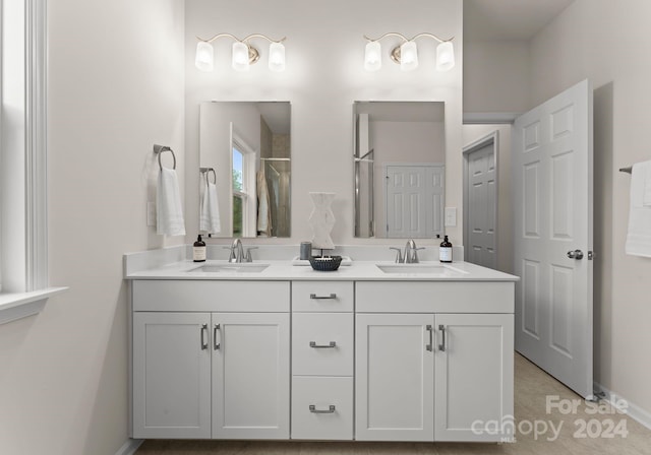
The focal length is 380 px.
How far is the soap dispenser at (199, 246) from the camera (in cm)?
226.0
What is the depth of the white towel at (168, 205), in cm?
193.9
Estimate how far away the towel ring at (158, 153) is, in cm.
201.8
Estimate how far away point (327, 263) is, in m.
1.901
